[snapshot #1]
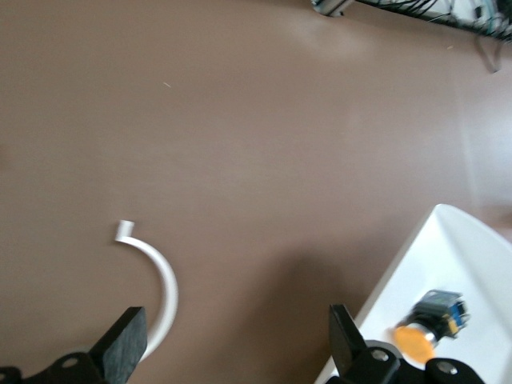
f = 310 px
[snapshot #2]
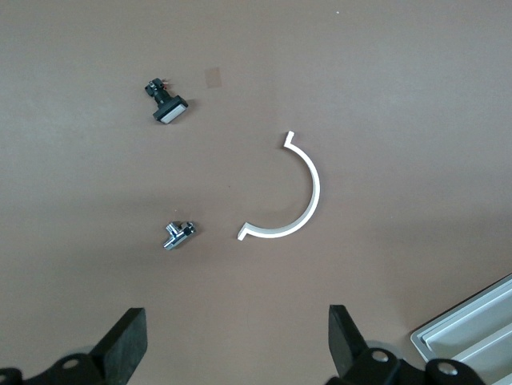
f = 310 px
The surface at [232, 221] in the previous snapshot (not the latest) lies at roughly 18.2 inches from the camera.
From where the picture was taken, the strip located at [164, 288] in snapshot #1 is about 15.7 inches away.
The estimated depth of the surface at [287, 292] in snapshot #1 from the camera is 19.8 inches.
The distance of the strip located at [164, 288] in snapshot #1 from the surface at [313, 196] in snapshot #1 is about 11.3 inches.
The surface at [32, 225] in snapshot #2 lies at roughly 20.8 inches from the camera.
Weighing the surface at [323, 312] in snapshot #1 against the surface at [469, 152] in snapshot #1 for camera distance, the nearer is the surface at [323, 312] in snapshot #1.
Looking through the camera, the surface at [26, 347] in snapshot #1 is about 12.9 inches away.
